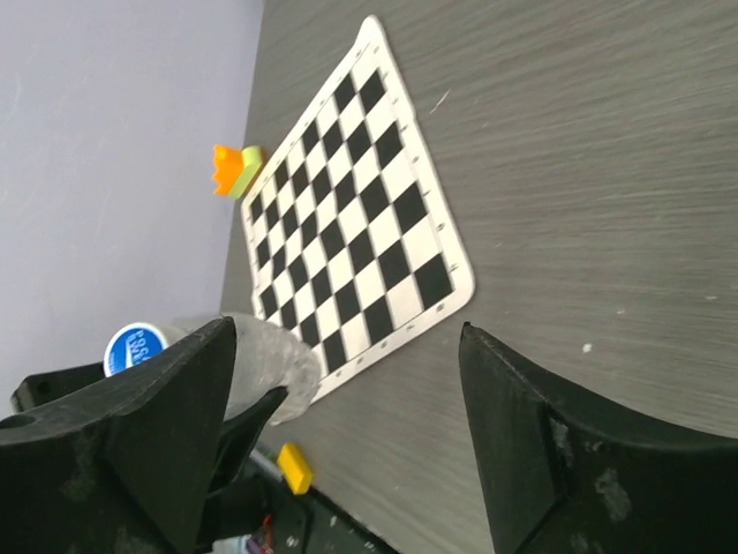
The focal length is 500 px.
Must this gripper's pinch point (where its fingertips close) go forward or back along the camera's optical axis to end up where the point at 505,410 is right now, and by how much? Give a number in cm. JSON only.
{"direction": "back", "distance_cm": 4.4}

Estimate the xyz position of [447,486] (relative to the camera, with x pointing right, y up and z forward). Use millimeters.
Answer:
(58, -156, 371)

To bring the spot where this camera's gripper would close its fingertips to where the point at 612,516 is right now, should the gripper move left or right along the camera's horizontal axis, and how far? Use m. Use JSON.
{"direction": "right", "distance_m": 0.038}

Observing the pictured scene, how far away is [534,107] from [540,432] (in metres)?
0.314

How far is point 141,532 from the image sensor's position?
0.284ft

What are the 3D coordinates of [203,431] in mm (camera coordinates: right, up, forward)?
(-41, -38, 121)

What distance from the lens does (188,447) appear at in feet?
0.361

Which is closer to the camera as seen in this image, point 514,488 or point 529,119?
point 514,488

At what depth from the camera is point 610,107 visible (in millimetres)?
308

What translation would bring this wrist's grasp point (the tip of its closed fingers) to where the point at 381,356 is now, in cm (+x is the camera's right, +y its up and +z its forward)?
(1.8, -5.3, 29.7)

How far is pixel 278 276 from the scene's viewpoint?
2.017 ft

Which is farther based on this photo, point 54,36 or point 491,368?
point 54,36

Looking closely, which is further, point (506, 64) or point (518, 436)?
point (506, 64)

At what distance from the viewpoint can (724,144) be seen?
0.257 m

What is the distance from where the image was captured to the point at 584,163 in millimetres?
317

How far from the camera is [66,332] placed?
2.307 feet

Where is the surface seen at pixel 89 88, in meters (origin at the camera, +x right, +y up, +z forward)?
(-0.403, 0.272, 0.702)

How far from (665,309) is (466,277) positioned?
0.458 feet

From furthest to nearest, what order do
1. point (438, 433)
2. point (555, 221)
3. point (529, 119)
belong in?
point (438, 433) > point (529, 119) > point (555, 221)

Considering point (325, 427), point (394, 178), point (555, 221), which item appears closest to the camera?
point (555, 221)

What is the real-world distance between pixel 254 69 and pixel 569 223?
0.613 meters

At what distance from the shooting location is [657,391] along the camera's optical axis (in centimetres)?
26.8

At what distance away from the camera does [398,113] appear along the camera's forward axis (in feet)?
1.538

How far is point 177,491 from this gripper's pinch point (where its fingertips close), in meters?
0.063

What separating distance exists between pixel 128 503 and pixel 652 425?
85 millimetres

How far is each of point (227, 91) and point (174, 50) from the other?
100mm

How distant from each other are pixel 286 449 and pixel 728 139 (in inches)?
18.30
